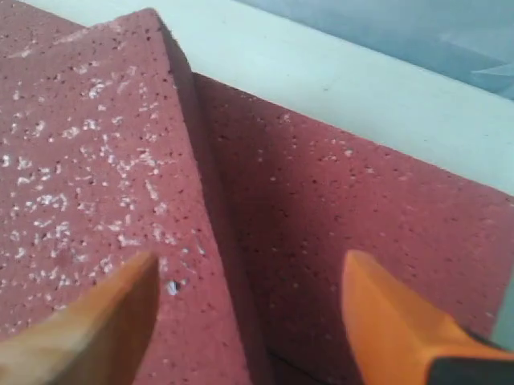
### Relative to the hand, does the brick seen at <316, 192> fall on the left or right? Format: JSON
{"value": "right"}

### How far ahead along the tool axis is the brick seen at <316, 192> from the TCP? (in m) Format: JSON
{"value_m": 0.091}

